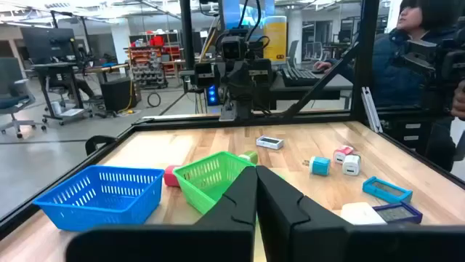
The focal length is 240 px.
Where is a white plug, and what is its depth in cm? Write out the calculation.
Location: (352, 161)
Opposite edges: (351, 155), (351, 175)
Apparent span = 175 - 155 = 20 px
Real span ~ 3.8 cm
Depth = focal length * real span / apparent span = 240 * 3.8 / 20 = 45.6 cm
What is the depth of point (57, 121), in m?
4.041
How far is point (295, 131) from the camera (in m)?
0.686
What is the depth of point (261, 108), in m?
0.795
